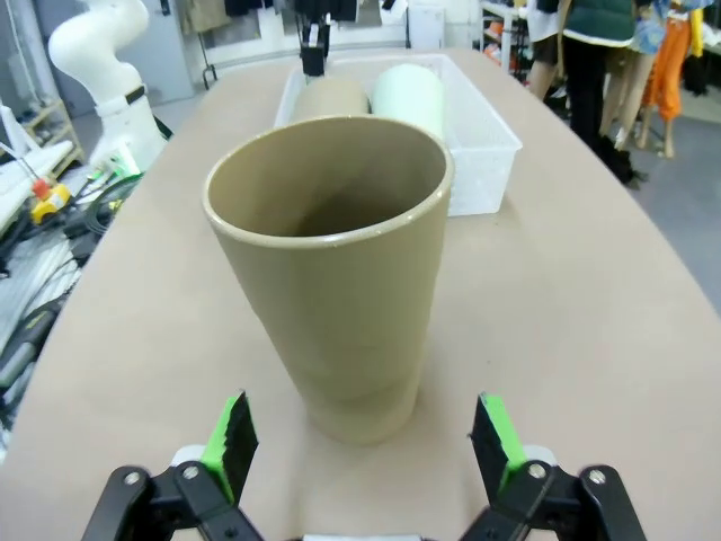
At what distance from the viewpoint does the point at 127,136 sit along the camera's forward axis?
700mm

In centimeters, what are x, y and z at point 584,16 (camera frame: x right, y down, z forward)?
(89.4, -108.0, 121.2)

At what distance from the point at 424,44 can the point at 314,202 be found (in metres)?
3.862

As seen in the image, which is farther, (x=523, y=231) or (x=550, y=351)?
(x=523, y=231)

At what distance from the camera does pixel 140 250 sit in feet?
1.225

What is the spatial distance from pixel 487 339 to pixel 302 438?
5.39 inches

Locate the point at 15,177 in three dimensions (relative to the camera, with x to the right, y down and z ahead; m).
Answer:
(-0.967, -0.302, 0.818)

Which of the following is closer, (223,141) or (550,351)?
(550,351)

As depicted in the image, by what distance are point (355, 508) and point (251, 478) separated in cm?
6.2

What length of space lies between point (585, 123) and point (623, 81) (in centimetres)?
39.6

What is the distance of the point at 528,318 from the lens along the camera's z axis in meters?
0.276

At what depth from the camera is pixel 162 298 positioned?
0.322 m

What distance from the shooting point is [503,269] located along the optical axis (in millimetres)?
312

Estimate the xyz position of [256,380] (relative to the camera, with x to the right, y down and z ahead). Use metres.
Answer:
(-0.069, 0.063, 0.260)

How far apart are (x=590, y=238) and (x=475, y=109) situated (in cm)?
17.4

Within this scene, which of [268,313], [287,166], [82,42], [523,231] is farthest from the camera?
[82,42]

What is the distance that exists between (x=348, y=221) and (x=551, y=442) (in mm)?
171

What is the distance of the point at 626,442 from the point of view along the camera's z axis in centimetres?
20.1

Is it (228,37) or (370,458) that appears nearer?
(370,458)

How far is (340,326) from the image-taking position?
0.131 metres

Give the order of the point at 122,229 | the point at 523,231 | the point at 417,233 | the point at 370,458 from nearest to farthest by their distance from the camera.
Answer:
the point at 417,233 → the point at 370,458 → the point at 523,231 → the point at 122,229

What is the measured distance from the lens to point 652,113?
247.8 centimetres

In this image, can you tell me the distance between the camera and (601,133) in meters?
1.826
